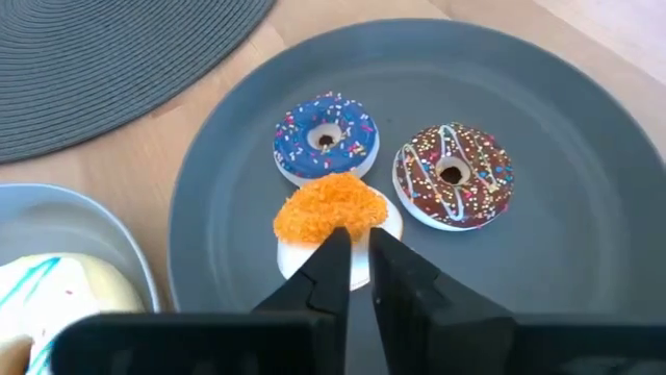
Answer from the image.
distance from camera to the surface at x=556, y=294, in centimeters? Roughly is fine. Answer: It's about 13cm away.
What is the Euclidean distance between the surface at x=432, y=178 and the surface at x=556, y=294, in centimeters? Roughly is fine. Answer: It comes to 6cm.
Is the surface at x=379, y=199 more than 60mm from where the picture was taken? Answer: Yes.
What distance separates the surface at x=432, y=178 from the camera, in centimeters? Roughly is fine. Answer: It's roughly 14cm from the lens.
